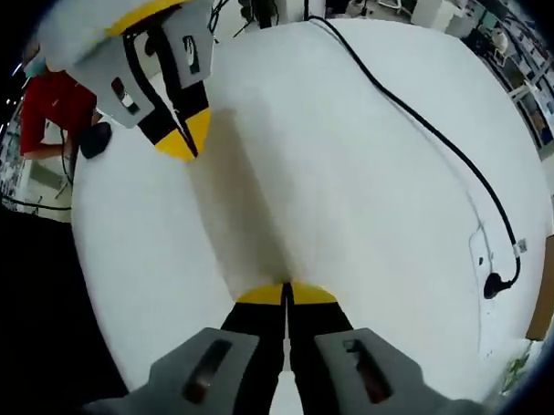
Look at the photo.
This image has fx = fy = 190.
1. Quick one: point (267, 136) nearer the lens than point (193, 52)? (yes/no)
No
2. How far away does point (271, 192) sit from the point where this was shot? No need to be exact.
171 mm
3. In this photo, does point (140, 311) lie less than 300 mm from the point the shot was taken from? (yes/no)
Yes
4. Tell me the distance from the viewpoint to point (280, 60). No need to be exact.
209 mm
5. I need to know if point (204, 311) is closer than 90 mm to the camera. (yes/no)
No
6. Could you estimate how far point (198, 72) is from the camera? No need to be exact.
92 mm
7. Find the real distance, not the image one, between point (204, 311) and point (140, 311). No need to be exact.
97 mm
